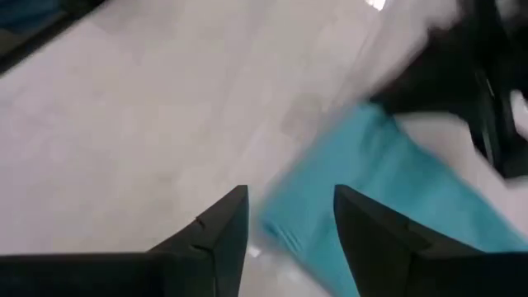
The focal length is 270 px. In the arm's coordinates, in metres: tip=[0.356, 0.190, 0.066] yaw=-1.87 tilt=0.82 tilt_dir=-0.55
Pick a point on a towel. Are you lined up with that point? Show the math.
Towel: at (365, 157)
Spot straight below the gripper: (251, 222)
Gap right in the image ≈ 0.093 m
Gap up in the image ≈ 0.055 m
Image right, in the arm's axes = (cos(yaw), sin(yaw)) = (cos(-1.87), sin(-1.87)) = (-0.295, -0.956)
Image up, in the arm's axes = (-sin(yaw), cos(yaw)) = (0.956, -0.295)
Move = gap right · image right + gap up · image up = 0.093 · (-0.295, -0.956) + 0.055 · (0.956, -0.295) = (0.025, -0.105) m
New position = tip + move = (0.356, 0.190) + (0.025, -0.105) = (0.381, 0.085) m
Length of the move = √(0.025² + (-0.105)²) = 0.108 m
Lined up (within 0.02 m)? 0.108 ≥ 0.02, so no
